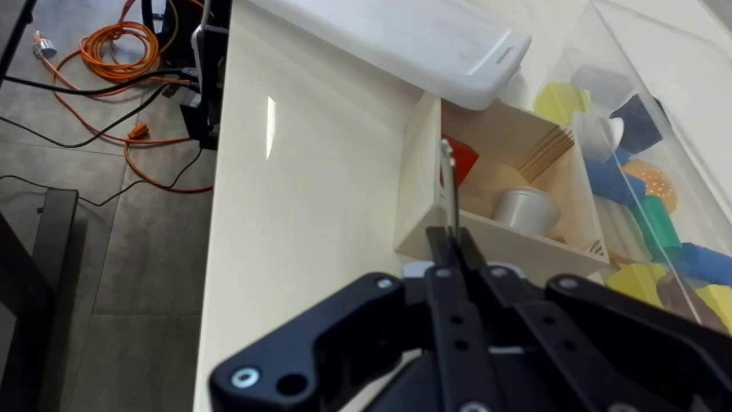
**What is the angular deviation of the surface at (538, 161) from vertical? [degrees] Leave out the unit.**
0

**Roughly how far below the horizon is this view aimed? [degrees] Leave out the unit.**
51

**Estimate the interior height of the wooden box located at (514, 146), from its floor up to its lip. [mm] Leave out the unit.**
60

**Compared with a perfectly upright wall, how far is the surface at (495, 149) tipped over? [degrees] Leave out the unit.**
1

